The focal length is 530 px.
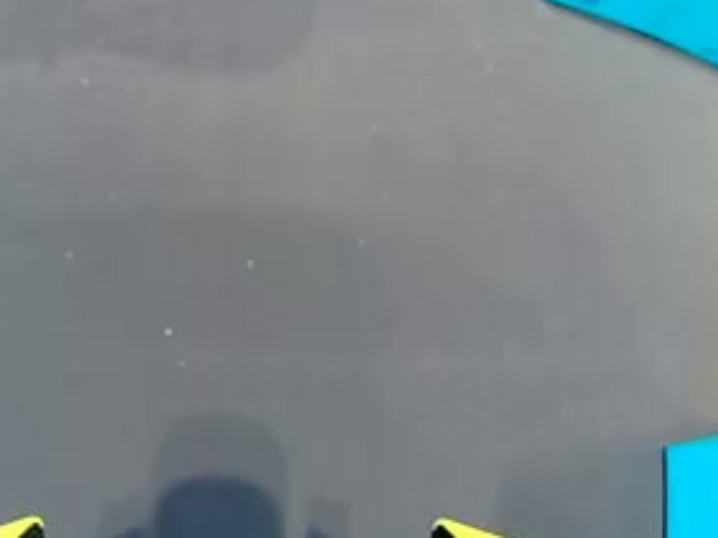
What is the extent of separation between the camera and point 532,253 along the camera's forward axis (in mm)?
344

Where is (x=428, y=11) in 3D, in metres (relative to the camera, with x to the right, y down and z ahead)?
(0.067, -0.216, 0.410)

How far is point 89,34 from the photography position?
331mm

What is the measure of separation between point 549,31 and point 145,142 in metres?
0.372

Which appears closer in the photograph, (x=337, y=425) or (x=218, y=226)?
(x=337, y=425)

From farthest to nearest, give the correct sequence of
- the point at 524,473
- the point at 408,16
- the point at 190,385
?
1. the point at 408,16
2. the point at 524,473
3. the point at 190,385

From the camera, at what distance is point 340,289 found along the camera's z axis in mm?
302

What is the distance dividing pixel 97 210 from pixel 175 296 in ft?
0.242

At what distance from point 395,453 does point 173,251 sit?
6.61 inches

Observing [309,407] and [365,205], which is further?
[365,205]

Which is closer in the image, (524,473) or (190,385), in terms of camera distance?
(190,385)

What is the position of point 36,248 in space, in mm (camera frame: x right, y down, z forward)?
(-185, -16, 268)

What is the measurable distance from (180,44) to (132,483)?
11.58 inches

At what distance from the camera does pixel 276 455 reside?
10.31 inches

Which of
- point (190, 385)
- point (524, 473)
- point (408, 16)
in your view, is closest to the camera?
point (190, 385)

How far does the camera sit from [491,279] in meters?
0.329

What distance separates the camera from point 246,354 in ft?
0.907

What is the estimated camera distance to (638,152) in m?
0.413

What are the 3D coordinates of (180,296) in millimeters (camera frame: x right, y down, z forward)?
(-97, 14, 279)

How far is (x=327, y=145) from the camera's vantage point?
0.335 meters

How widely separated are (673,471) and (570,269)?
0.539 ft

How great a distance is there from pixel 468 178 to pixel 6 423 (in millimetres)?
323

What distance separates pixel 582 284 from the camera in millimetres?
347
